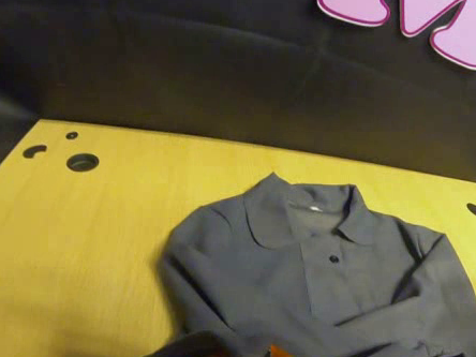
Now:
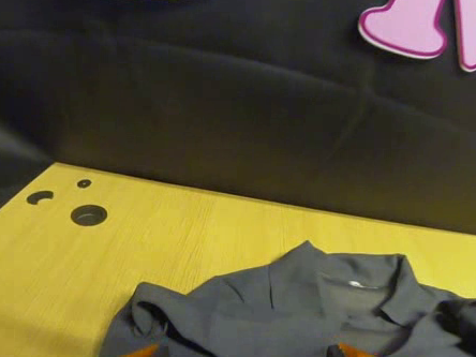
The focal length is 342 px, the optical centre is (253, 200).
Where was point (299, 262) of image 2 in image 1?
[268, 191]
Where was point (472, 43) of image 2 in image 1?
[412, 14]
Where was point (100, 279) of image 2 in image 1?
[102, 218]
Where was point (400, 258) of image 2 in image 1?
[351, 188]
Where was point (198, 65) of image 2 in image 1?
[179, 31]
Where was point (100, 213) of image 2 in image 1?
[92, 160]
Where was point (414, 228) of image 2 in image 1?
[363, 164]
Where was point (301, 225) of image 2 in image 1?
[266, 160]
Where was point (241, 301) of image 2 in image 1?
[227, 224]
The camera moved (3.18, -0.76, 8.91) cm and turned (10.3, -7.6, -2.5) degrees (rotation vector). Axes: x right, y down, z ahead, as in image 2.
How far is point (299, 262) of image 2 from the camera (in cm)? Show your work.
Same point in image 1: (268, 191)
Lens distortion: too large to triangulate
Depth by eye ~ 42.4 cm
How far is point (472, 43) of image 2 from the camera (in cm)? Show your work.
Same point in image 1: (412, 14)
Lens distortion: too large to triangulate
Depth by eye ~ 29.5 cm
